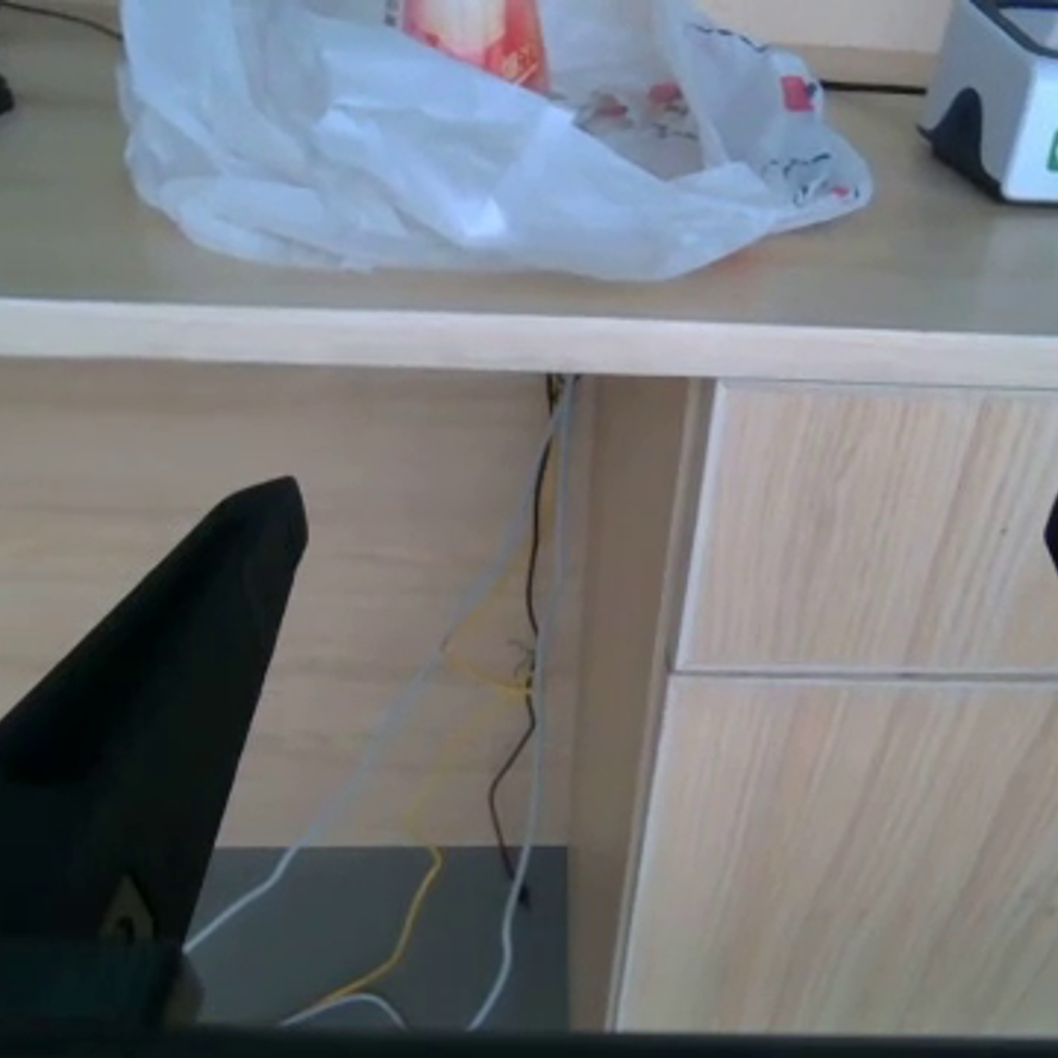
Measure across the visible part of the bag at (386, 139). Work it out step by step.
Real size ≈ 27.9 cm
Endpoints: (130, 139), (841, 139)
Apparent size = 841 - 130 = 711 px
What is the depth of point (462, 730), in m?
1.079
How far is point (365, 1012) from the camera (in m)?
1.058
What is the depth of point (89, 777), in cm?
7.8
